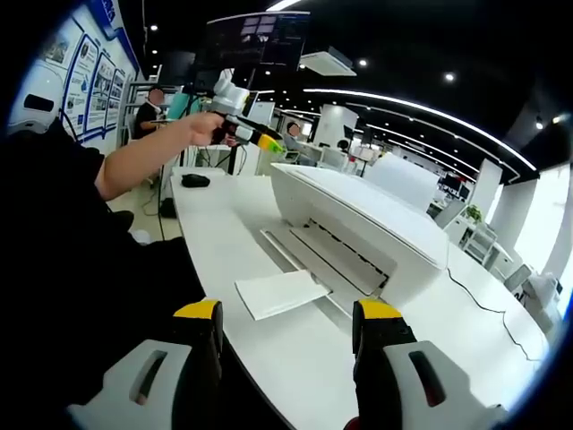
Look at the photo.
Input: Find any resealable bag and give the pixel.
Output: No resealable bag in view.
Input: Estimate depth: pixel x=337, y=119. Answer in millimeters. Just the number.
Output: 4672
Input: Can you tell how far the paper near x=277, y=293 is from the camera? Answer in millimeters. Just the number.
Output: 225
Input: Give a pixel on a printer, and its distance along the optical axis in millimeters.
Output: x=358, y=219, 273 mm
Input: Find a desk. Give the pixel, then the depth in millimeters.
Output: x=215, y=237, 363 mm
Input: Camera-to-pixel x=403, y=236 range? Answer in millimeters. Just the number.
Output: 226
